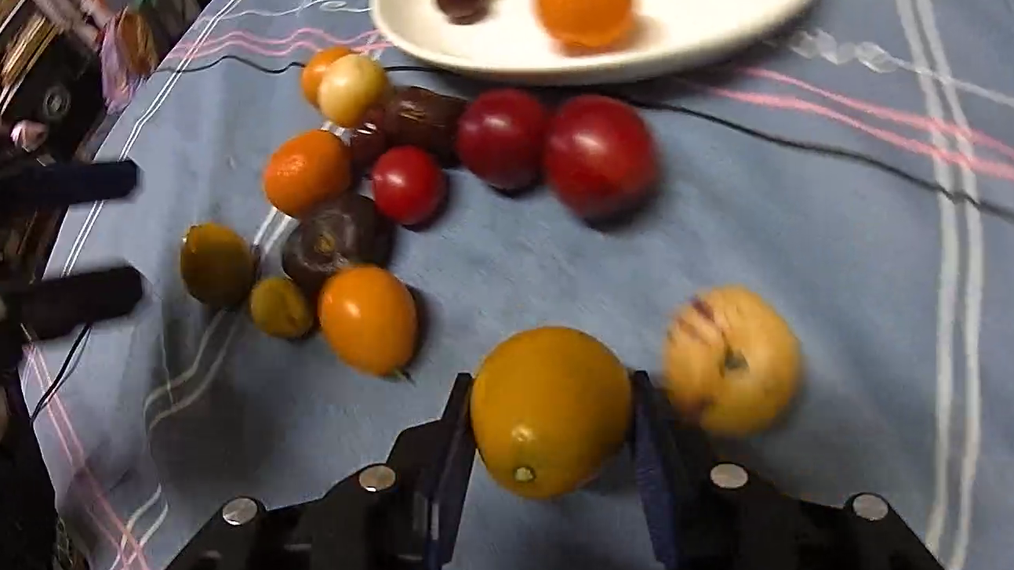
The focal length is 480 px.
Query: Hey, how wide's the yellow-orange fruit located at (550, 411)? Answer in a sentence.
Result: The real width of the yellow-orange fruit located at (550, 411) is roughly 3.5 cm.
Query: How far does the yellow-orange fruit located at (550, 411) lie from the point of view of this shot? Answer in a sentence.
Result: Seen from the camera, the yellow-orange fruit located at (550, 411) lies at a depth of 9.2 cm.
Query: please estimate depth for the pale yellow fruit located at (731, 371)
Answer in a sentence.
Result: The z-distance from the camera to the pale yellow fruit located at (731, 371) is 11.6 cm.
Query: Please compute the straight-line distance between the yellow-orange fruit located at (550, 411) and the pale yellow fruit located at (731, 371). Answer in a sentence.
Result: The actual distance between the yellow-orange fruit located at (550, 411) and the pale yellow fruit located at (731, 371) is close to 5.2 cm.
